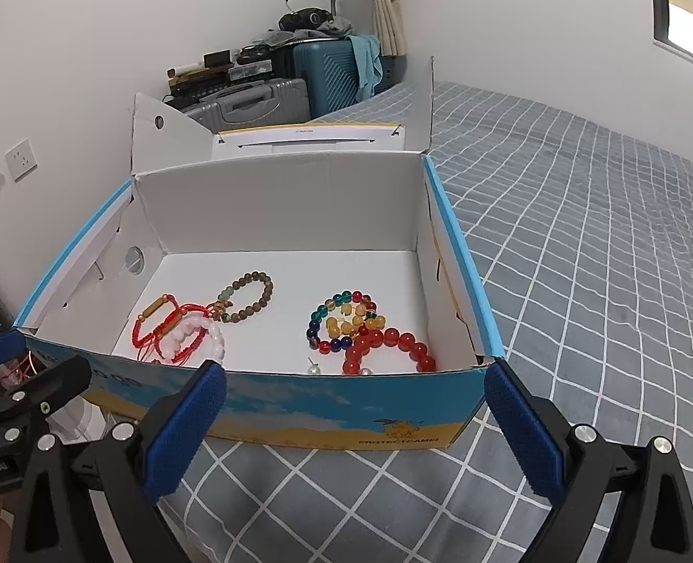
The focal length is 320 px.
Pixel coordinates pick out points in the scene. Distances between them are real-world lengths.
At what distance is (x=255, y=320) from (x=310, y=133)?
35.7 cm

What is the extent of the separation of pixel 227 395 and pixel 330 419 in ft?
0.183

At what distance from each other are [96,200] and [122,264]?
0.703 metres

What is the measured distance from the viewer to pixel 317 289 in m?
0.324

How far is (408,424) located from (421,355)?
0.309 feet

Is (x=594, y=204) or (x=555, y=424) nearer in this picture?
(x=555, y=424)

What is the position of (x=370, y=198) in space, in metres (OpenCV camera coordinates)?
(0.024, -0.084, 0.320)

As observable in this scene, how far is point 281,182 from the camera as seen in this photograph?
1.024 feet

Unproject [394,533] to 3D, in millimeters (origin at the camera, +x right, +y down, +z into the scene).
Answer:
(28, 159, 155)

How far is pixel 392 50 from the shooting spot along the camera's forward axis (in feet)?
3.204

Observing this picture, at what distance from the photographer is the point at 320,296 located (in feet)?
1.036

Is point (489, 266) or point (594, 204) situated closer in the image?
point (489, 266)

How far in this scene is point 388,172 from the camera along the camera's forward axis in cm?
29.9

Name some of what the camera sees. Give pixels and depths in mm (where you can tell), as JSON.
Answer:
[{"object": "multicolour bead bracelet", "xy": [329, 325]}, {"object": "olive bead bracelet", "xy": [259, 285]}, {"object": "grey checked cover", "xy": [610, 276], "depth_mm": 316}, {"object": "red bead bracelet", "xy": [402, 343]}, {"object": "pink-white bead bracelet", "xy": [199, 340]}, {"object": "open cardboard box", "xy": [276, 196], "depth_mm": 323}]

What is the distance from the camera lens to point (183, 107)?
70.0 cm

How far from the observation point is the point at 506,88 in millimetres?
909

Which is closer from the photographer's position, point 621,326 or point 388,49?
point 621,326

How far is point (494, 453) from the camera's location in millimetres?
191
